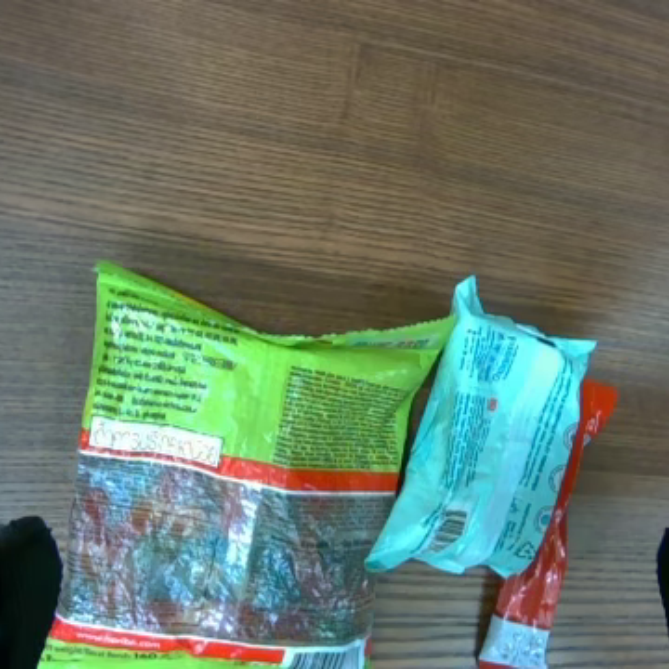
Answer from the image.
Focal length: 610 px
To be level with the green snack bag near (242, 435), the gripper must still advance 119 millimeters.
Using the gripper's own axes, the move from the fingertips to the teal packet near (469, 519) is 44 millimeters right, 105 millimeters down and 119 millimeters forward.
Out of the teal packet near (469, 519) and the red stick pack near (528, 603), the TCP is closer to the teal packet.
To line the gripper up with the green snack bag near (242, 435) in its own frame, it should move 45 millimeters left and 63 millimeters down.
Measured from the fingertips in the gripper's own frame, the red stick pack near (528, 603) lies 78 millimeters right, 165 millimeters down and 128 millimeters forward.
